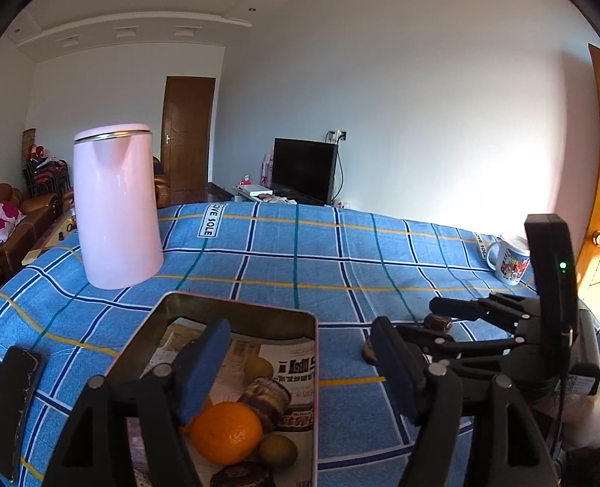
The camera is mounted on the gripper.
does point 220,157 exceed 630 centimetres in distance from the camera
no
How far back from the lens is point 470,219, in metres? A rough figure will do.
1.10 metres
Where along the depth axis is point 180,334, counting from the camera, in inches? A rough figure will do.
9 inches
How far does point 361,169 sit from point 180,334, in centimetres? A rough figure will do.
165 centimetres
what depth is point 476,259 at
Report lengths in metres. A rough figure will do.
0.48 metres
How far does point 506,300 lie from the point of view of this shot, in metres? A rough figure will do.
0.17 metres
